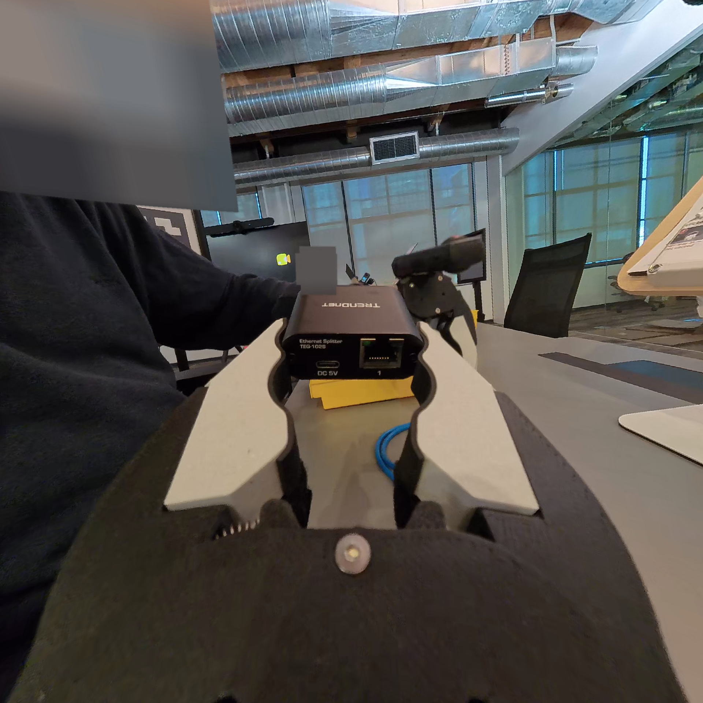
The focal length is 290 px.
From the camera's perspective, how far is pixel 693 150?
453.7 centimetres

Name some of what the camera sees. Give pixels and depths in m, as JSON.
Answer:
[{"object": "black office chair", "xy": [547, 285], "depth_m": 1.336}, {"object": "small black metal ethernet switch", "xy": [352, 334], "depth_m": 0.107}, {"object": "dark-sleeved person", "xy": [95, 342], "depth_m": 0.282}]

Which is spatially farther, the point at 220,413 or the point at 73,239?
the point at 73,239

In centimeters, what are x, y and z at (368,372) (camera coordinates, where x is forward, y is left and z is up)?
(11.7, -0.7, -0.8)

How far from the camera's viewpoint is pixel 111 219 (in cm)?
34.2

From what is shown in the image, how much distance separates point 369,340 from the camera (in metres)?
0.11

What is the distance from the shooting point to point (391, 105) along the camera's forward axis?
122.79 inches

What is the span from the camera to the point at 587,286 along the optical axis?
494.9cm

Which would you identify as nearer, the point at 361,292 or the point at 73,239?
the point at 361,292

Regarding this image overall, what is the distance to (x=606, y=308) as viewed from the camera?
15.866 ft

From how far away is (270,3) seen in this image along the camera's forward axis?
2079 mm

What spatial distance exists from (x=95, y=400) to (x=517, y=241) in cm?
592.5

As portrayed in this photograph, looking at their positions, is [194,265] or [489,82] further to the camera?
[489,82]

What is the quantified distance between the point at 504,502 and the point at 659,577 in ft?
0.73

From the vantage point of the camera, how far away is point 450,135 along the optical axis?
13.900 feet

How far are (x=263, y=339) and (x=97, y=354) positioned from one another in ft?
0.89

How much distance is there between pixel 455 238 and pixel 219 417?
0.27 meters

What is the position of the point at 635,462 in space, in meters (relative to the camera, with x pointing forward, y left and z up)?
(0.285, -0.274, -0.108)
